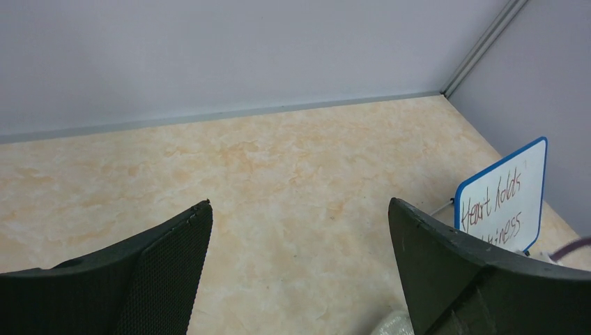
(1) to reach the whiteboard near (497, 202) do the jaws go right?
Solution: yep
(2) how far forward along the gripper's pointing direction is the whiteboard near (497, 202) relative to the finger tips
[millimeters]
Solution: 174 millimeters
